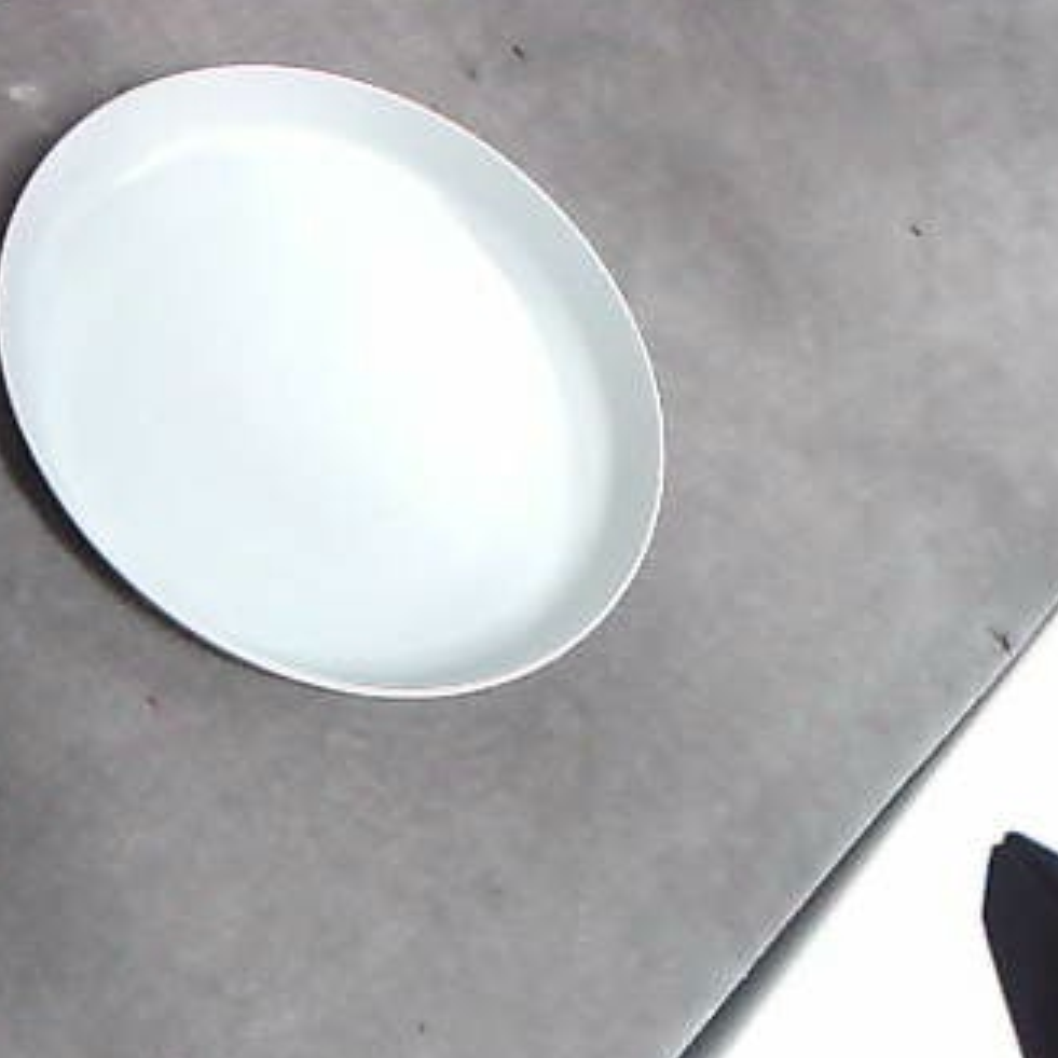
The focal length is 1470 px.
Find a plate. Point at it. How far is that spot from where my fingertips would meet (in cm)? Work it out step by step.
Where the fingertips would meet: pixel (459, 882), depth ≈ 12.3 cm
Plate: pixel (331, 376), depth ≈ 39.9 cm
Ahead = object depth - fingertip depth = 39.9 - 12.3 = 27.6 cm
Right of the fingertips ≈ -3.3 cm
Down from the fingertips ≈ -7.1 cm
Total distance = √(ahead² + right² + down²) = √(27.6² + (-3.3)² + (-7.1)²) = 28.7 cm
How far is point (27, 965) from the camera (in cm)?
30.7
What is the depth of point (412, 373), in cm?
41.2
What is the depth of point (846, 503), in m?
0.471
